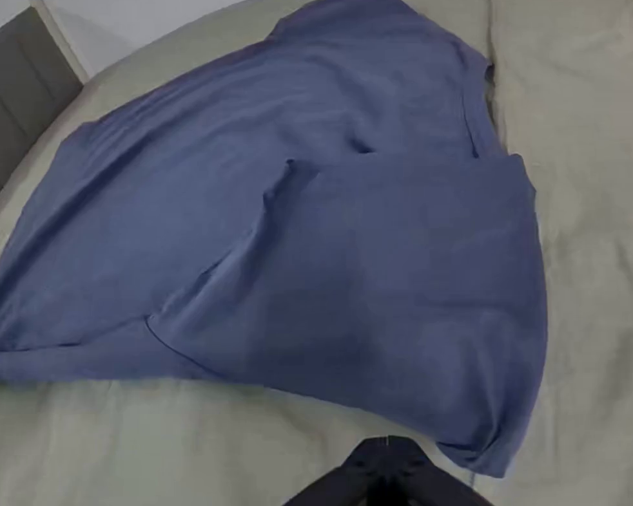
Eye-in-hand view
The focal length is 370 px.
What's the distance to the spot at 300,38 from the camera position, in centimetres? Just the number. 45.2
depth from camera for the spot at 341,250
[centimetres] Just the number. 20.2
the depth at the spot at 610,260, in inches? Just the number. 6.1
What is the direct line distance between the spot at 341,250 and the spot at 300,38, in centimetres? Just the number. 38.7
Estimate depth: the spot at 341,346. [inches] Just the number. 6.6
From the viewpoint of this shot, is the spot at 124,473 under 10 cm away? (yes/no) no
